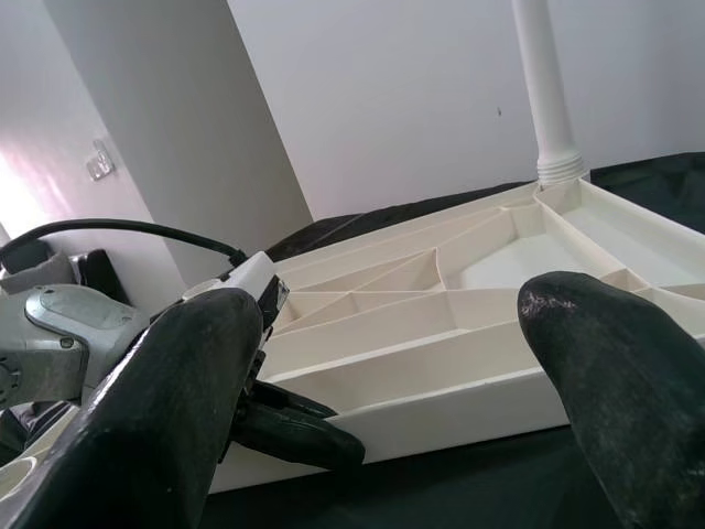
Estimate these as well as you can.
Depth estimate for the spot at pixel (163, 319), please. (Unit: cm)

Around 7.8 centimeters.

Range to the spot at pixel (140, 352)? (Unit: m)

Around 0.068 meters.

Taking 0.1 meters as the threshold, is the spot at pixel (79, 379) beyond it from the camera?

Yes.

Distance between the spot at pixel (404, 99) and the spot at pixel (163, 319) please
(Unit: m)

Around 0.798 meters.

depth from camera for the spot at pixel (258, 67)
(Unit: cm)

Around 92.3 centimeters.

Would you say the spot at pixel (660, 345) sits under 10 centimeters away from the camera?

Yes.

